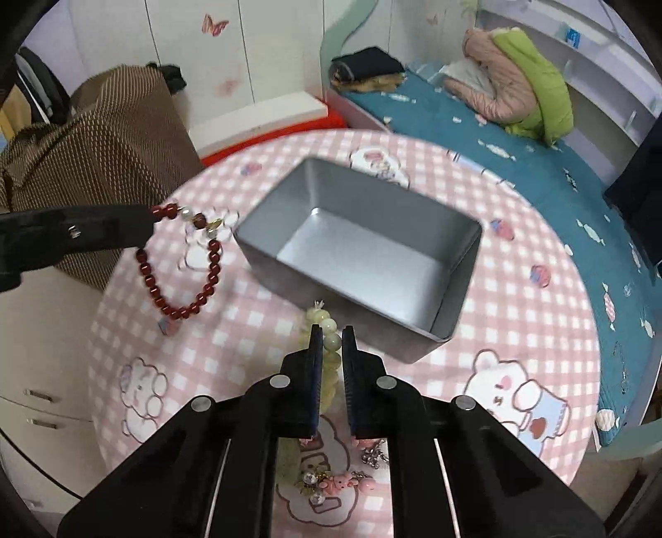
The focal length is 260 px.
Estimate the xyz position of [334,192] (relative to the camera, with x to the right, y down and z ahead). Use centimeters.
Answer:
(0.3, -6.5, 21.2)

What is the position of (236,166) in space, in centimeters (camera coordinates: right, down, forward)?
(-12.2, -13.2, 29.4)

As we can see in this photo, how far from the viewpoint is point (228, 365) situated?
177 mm

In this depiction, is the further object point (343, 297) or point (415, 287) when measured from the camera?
point (415, 287)

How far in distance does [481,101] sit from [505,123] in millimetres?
157

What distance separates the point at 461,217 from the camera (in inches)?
6.22

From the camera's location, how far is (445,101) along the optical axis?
3.155 feet

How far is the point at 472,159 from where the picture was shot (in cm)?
72.3

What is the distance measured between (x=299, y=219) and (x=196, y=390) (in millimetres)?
172

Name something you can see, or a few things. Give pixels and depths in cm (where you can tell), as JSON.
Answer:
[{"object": "bed", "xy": [475, 123], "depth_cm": 86.3}, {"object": "box", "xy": [360, 252], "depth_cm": 22.0}, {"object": "brown dotted cover", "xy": [103, 137]}, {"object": "pale yellow bead bracelet", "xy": [328, 341]}, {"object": "chain", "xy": [338, 484]}, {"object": "pink checked cloth", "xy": [516, 323], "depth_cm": 18.0}]

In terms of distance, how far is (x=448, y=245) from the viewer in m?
0.189

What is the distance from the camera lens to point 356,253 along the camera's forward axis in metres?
0.220

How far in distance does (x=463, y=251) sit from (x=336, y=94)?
3.978ft

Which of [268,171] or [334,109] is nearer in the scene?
[268,171]

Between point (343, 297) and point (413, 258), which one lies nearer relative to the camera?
point (343, 297)

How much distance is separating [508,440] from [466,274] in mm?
113

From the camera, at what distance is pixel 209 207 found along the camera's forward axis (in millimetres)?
261

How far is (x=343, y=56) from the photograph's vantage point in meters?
0.933
